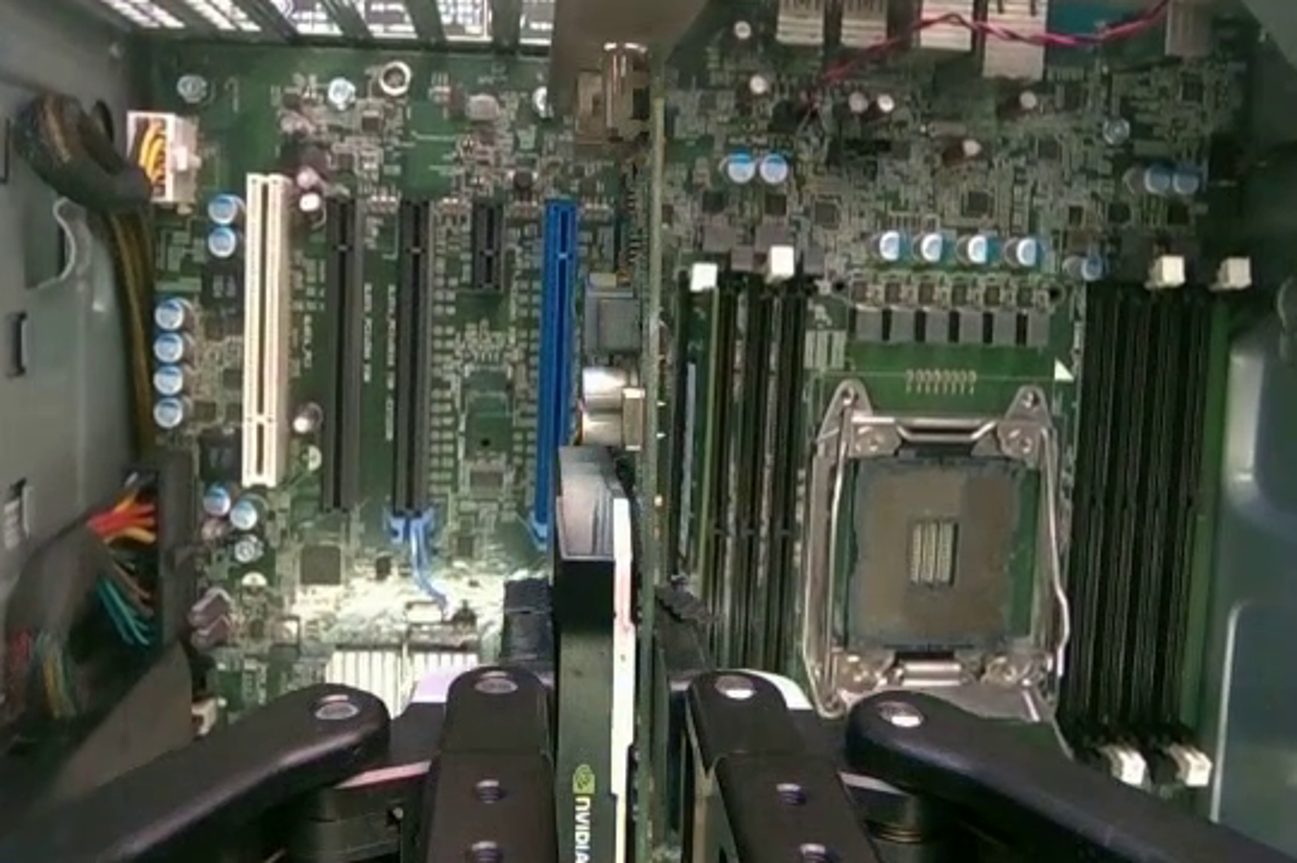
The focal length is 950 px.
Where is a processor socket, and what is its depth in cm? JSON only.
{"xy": [926, 547], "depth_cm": 27.8}
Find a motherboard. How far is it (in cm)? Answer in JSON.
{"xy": [461, 137], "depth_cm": 26.6}
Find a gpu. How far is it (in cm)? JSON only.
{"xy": [588, 689], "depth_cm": 12.5}
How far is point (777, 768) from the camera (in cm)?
8.8
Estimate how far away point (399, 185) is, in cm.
26.5
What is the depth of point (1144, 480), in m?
0.279
